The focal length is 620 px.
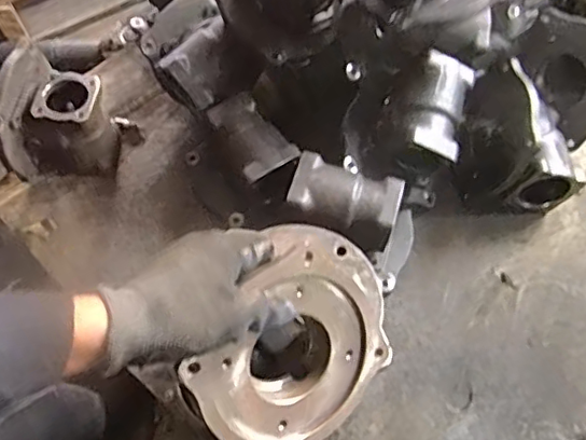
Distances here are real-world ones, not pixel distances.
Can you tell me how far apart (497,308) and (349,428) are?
22.7cm

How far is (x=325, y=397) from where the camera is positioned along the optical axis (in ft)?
1.67

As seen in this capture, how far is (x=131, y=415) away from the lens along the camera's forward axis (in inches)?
31.77

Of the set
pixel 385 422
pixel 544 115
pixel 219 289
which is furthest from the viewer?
pixel 544 115

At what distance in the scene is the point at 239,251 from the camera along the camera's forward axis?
0.44m

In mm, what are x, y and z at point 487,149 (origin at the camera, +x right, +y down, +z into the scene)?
(251, -91, 789)

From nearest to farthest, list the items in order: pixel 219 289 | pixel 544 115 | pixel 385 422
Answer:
1. pixel 219 289
2. pixel 385 422
3. pixel 544 115

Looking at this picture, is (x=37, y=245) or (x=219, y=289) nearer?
(x=219, y=289)

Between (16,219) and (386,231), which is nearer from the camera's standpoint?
(386,231)

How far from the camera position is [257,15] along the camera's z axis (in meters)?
0.75

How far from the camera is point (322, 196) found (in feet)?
2.24

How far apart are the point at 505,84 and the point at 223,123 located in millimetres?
365

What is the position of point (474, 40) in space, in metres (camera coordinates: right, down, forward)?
(0.219, -0.216, 0.735)

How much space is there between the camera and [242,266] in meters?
0.45

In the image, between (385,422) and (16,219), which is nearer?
(385,422)

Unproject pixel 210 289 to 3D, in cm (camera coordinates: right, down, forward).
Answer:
(-5.4, 4.6, 41.1)

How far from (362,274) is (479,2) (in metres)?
0.32

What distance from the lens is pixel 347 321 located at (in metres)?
0.51

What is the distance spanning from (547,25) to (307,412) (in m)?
0.58

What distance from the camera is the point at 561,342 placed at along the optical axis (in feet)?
2.33

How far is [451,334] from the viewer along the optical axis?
721 millimetres

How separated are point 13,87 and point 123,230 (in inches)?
8.64

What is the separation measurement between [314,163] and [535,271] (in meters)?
0.31
